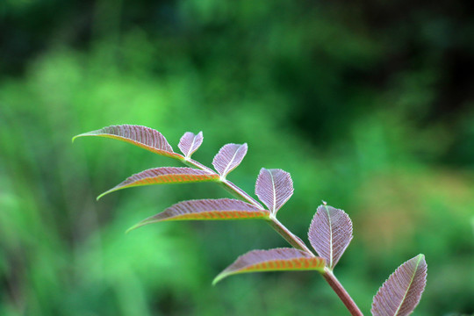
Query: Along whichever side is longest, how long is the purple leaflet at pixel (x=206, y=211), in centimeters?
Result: Roughly 5.0 centimeters at its longest.
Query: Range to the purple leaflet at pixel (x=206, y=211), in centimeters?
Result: 28.1 centimeters.
